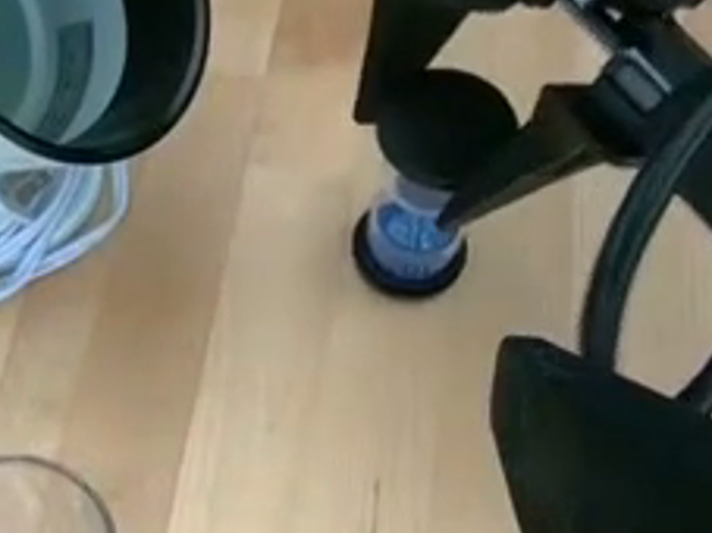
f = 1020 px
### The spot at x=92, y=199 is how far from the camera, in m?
Roughly 0.429m

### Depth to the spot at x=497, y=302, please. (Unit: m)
Roughly 0.436m

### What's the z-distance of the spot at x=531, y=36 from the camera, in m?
Roughly 0.500m

